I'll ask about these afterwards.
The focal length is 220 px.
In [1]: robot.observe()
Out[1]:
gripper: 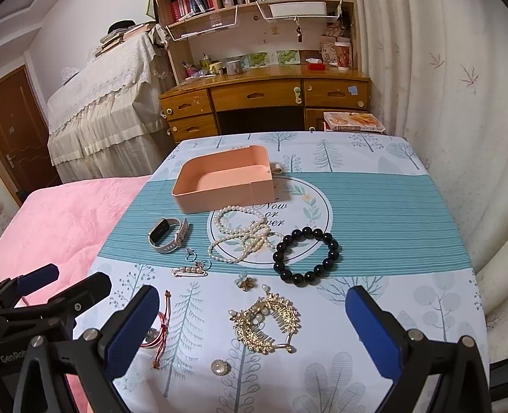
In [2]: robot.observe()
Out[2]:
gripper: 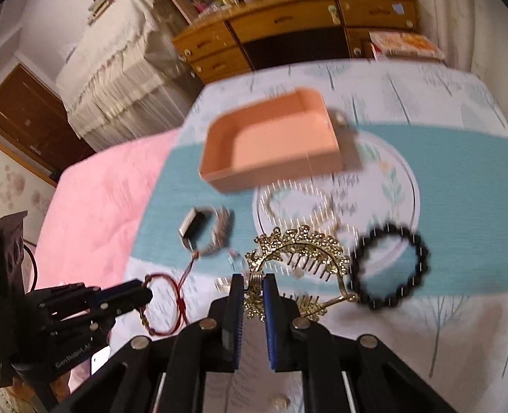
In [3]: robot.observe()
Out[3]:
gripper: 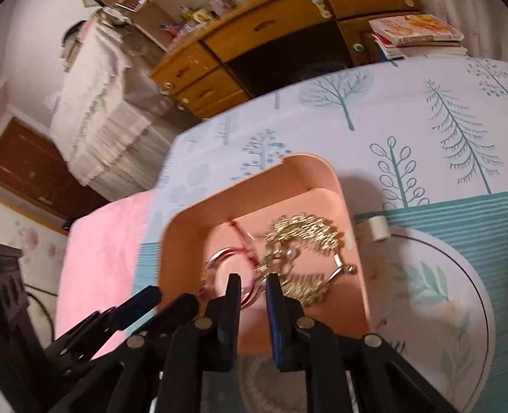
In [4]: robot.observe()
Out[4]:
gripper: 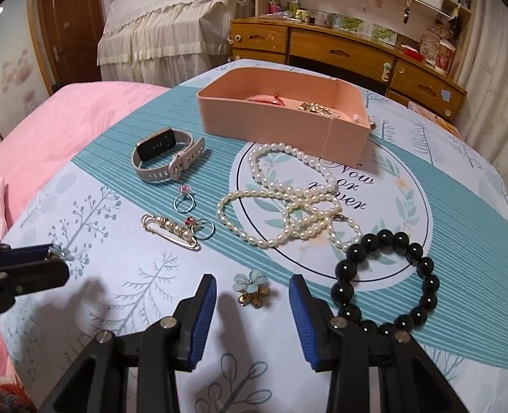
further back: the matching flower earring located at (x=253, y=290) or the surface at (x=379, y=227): The surface at (x=379, y=227)
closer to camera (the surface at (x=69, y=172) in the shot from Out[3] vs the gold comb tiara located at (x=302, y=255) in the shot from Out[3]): The gold comb tiara located at (x=302, y=255) in the shot from Out[3]
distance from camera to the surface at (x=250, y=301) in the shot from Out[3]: 6.8 inches
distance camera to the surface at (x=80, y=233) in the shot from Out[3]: 43.4 inches
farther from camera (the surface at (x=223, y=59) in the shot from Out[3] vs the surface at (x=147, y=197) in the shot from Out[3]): The surface at (x=223, y=59) in the shot from Out[3]
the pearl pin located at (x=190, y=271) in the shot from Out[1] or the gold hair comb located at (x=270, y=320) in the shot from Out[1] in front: The gold hair comb
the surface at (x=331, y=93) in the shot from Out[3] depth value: 8.9 inches
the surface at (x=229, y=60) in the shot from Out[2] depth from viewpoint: 38.2 inches
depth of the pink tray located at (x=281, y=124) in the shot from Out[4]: 7.9 inches
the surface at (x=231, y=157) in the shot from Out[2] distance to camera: 13.1 inches
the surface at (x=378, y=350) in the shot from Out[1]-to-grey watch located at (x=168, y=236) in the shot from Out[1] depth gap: 11.4 inches
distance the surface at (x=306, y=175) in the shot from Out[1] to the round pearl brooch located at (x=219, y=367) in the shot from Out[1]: 13.6 inches
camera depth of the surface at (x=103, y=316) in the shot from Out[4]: 4.5 inches
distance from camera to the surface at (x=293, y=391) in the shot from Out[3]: 4.7 inches
